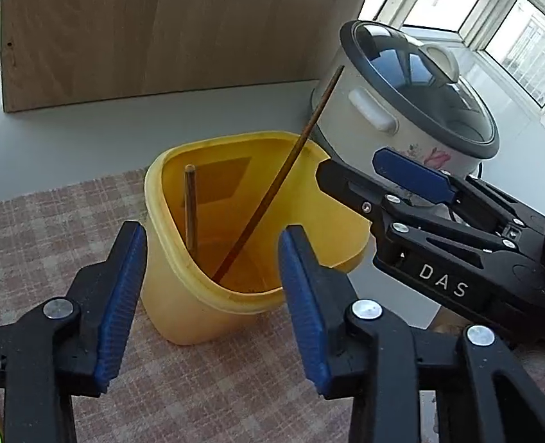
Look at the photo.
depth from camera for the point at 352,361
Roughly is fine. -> 0.08 metres.
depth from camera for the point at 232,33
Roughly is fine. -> 0.47 metres.
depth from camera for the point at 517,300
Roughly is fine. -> 0.13 metres.
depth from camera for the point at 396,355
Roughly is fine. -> 0.07 metres.
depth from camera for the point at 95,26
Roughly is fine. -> 0.34 metres.
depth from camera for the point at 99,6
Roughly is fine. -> 0.33 metres.
